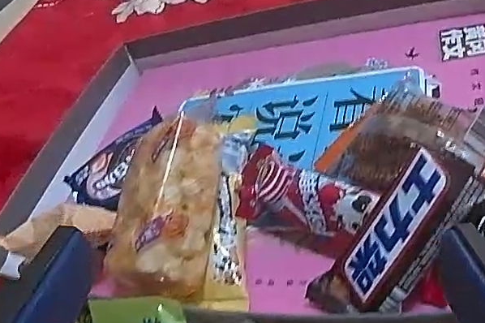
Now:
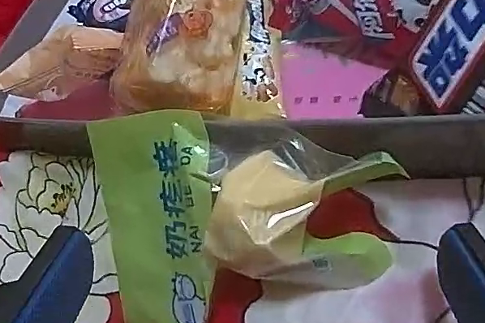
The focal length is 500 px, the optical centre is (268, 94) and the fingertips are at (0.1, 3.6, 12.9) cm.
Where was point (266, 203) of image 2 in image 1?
out of view
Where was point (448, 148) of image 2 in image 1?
out of view
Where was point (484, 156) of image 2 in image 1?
out of view
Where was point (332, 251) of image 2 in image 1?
out of view
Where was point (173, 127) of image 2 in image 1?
[158, 309]
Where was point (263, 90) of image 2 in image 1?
[230, 275]
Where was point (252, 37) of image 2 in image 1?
[221, 230]
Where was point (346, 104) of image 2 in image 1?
[296, 287]
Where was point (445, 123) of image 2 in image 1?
[365, 319]
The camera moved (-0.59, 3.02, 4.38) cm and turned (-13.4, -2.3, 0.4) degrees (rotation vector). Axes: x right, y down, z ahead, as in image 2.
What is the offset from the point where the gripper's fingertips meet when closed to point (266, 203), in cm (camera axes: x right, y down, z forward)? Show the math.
Match in image 1: out of view, so can't triangulate
Depth ≈ 12.4 cm
Right of the camera = (x - centre x) × depth / focal length = (266 - 268) × 12.4 / 500 = 0.0 cm
Down from the camera = (y - centre y) × depth / focal length = (203 - 94) × 12.4 / 500 = 2.7 cm
Offset = (right, down, depth) - fingertips = (0.0, 2.7, 12.4) - (0.1, 3.6, 12.9) = (-0.1, -0.9, -0.5) cm
Between the fingers? yes
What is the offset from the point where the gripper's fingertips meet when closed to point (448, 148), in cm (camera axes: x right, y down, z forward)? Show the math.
Match in image 1: out of view, so can't triangulate
Depth ≈ 12.9 cm
Right of the camera ≈ 4.9 cm
Down from the camera ≈ 1.5 cm
Offset = (right, down, depth) - fingertips = (4.9, 1.5, 12.9) - (0.1, 3.6, 12.9) = (4.8, -2.1, 0.0) cm
Between the fingers? no
